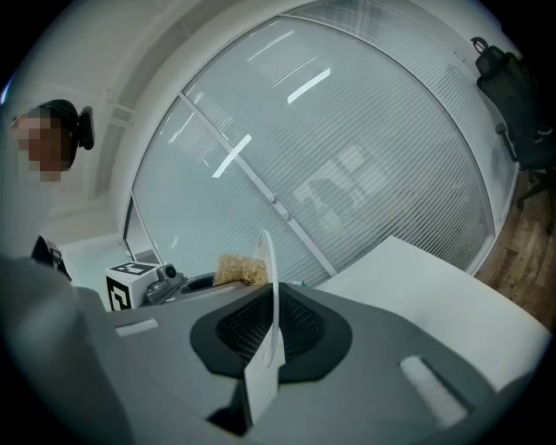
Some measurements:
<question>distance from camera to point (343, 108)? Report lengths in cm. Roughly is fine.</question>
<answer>Close to 43 centimeters.</answer>
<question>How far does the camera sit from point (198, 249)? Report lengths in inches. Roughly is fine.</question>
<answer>Estimated at 29 inches.</answer>
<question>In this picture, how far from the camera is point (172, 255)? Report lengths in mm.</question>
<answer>Around 832 millimeters.</answer>
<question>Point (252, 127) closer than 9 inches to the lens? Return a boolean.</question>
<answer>false</answer>
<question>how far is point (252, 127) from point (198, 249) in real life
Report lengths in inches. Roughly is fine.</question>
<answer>Looks like 30 inches.</answer>
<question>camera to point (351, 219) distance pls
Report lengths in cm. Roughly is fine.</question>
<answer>It's about 50 centimeters away.</answer>
